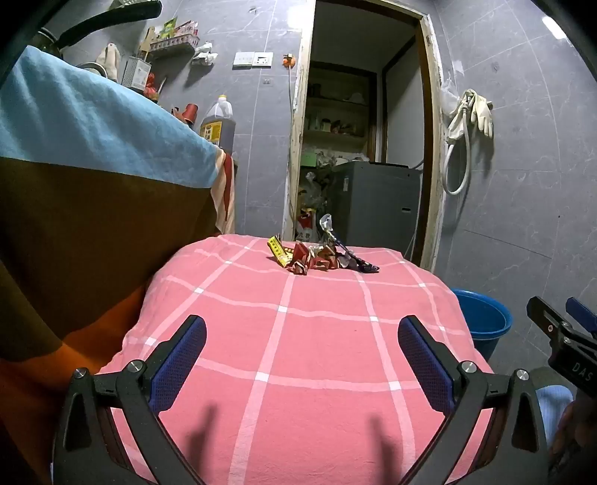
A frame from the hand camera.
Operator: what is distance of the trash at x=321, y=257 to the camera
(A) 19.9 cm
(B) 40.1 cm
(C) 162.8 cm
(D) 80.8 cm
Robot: (B) 40.1 cm
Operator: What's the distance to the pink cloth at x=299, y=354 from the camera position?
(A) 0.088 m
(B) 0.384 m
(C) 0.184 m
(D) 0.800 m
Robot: (C) 0.184 m
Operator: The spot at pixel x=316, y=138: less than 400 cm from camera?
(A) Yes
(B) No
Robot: (A) Yes
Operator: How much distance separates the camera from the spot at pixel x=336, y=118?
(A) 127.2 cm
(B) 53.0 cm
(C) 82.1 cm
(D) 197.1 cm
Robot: (D) 197.1 cm
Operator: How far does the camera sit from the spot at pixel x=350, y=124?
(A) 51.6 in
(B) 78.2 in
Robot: (B) 78.2 in
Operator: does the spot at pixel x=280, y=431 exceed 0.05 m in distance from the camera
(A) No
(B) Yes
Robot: (B) Yes
